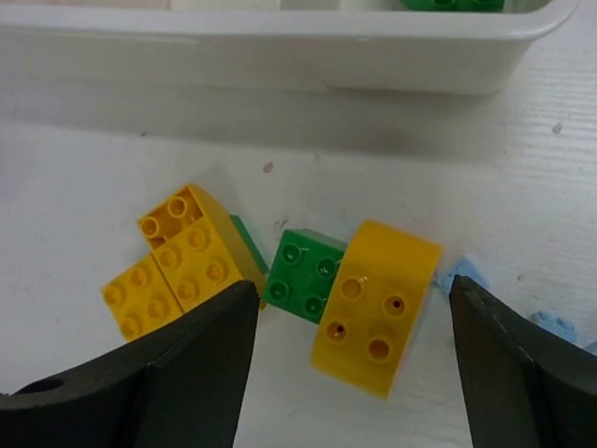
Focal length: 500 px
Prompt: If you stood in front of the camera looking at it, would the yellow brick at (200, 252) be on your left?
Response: no

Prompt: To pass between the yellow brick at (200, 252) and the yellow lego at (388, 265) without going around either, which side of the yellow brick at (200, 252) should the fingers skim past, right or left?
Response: right

